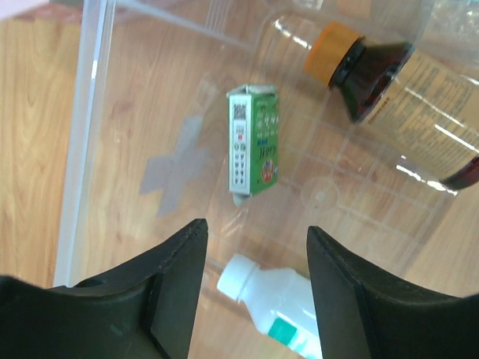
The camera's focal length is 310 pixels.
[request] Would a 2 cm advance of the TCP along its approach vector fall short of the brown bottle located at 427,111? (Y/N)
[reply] Y
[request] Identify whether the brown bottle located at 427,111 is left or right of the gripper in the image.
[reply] right
